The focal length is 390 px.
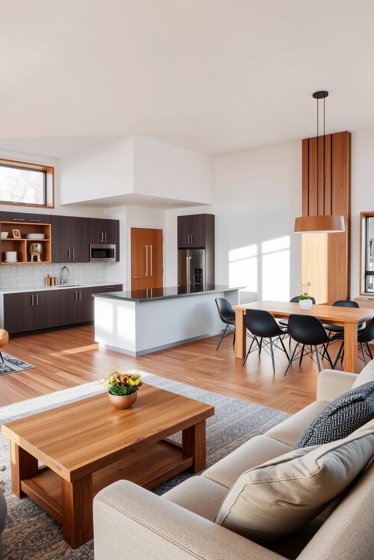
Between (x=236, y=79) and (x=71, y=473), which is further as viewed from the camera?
(x=236, y=79)

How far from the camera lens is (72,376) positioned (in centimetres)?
457

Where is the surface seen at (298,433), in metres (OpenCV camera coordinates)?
(0.57, 0.79, 2.02)

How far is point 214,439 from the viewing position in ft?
9.75

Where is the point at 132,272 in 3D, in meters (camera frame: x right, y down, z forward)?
(-1.20, -0.16, 8.62)

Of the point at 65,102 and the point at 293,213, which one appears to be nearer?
the point at 65,102

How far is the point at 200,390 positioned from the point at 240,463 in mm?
2333

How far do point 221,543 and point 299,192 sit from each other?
670 centimetres

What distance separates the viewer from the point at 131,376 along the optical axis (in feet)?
8.23

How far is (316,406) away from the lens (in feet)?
7.66

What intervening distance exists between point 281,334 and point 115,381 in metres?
2.90

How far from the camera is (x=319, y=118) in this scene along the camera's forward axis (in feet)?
19.0

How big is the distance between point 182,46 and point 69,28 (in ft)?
3.39

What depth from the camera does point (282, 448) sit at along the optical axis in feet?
6.14

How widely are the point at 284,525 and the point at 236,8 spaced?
3.54 metres

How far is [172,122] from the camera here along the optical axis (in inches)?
235

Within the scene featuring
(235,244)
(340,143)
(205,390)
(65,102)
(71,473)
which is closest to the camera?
(71,473)

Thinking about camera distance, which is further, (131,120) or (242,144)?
(242,144)

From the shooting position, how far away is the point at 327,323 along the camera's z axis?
4.84 m

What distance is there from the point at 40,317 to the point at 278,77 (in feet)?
17.6

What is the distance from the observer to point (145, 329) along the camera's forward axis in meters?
5.47

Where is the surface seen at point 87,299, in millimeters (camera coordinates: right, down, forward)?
(-1968, 385, 7805)

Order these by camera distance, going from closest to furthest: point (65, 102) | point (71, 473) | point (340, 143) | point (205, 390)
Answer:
1. point (71, 473)
2. point (205, 390)
3. point (65, 102)
4. point (340, 143)
